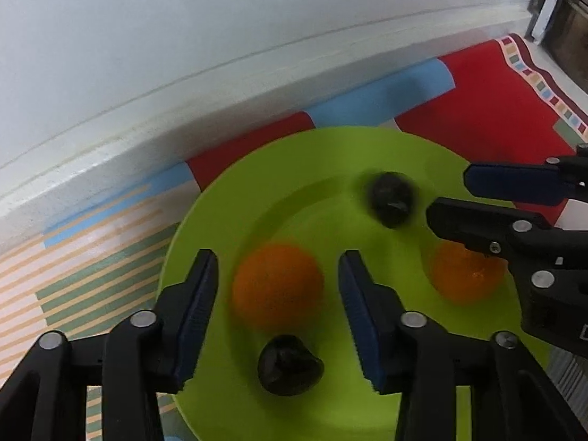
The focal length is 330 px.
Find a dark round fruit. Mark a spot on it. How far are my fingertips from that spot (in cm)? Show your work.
Where the fingertips would meet: pixel (277, 260), depth ≈ 13.1 cm
Dark round fruit: pixel (391, 198), depth ≈ 17.3 cm
Forward = object depth − fingertip depth = 17.3 − 13.1 = 4.2 cm
Right of the fingertips ≈ 6.3 cm
Down from the fingertips ≈ -2.2 cm
Total distance = √(forward² + right² + down²) = √(4.2² + 6.3² + (-2.2)²) = 7.9 cm
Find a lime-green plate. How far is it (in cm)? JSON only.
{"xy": [335, 426], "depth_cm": 11.8}
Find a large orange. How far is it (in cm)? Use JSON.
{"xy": [278, 285], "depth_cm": 13.8}
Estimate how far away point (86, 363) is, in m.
0.060
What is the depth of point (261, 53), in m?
0.193
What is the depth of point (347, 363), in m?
0.138
